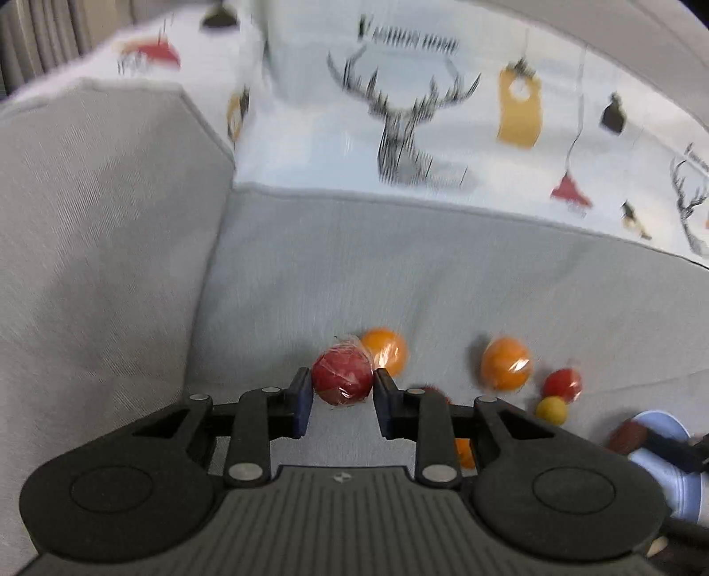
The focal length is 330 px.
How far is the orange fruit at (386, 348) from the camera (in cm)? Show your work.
Real size: about 3.5 cm
Edges: (376, 328), (399, 372)
Size in pixels = sqrt((399 - 376)^2 + (372 - 328)^2) = 50 px
Depth = focal length * real size / size in pixels = 330 * 3.5 / 50 = 23.1 cm
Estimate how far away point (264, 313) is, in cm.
25.2
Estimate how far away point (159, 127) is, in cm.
18.4
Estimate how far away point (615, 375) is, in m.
0.236
